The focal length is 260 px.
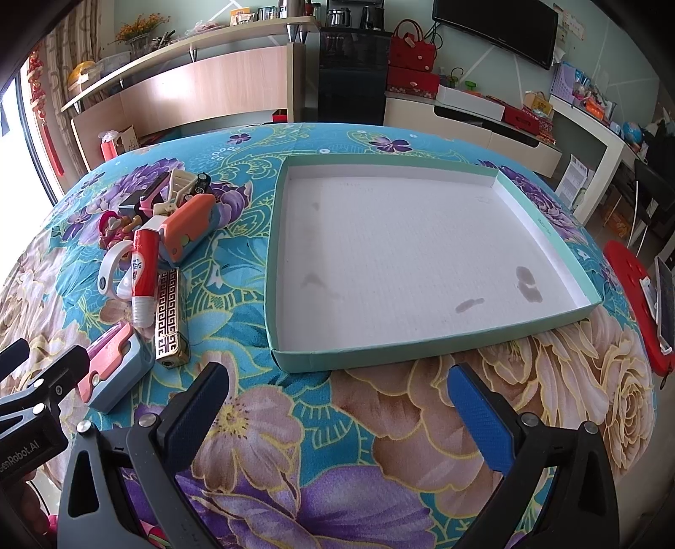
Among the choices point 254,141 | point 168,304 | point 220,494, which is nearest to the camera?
point 220,494

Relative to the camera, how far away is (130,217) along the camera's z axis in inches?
8.79

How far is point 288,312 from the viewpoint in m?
0.173

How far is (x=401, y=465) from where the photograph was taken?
0.115m

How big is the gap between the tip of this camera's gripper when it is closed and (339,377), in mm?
25

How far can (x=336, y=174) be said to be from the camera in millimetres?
280

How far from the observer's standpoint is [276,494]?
0.337 ft

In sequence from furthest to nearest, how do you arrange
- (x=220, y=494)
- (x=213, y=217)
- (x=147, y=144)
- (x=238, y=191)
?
1. (x=147, y=144)
2. (x=238, y=191)
3. (x=213, y=217)
4. (x=220, y=494)

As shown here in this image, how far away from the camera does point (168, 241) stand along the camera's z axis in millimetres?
177

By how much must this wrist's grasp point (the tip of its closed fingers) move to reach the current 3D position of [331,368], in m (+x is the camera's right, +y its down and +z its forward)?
(-0.004, 0.007, 0.013)

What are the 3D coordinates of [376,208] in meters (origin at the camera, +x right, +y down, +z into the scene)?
(0.040, -0.082, 0.247)

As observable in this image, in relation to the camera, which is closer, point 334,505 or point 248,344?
point 334,505

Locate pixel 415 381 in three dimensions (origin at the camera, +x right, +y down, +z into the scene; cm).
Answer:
(4.8, 5.6, 14.7)

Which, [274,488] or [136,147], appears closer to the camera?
[274,488]

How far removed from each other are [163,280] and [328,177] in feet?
0.682

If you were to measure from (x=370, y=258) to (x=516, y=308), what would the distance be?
0.133m

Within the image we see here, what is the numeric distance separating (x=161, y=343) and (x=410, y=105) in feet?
4.598

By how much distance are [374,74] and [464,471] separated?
4.461 feet

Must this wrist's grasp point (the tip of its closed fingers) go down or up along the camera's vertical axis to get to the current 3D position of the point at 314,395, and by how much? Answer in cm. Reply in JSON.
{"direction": "down", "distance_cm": 2.4}

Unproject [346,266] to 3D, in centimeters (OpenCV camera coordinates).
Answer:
(0.8, -1.9, 19.9)

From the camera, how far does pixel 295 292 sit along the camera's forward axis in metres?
0.182

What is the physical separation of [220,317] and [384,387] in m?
0.119

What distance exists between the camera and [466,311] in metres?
0.176

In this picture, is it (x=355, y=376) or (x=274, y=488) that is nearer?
(x=274, y=488)

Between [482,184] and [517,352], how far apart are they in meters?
0.252

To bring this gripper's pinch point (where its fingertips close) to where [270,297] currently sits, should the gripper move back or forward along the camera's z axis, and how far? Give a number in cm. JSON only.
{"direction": "forward", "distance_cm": 2.2}

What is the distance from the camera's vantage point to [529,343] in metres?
0.160
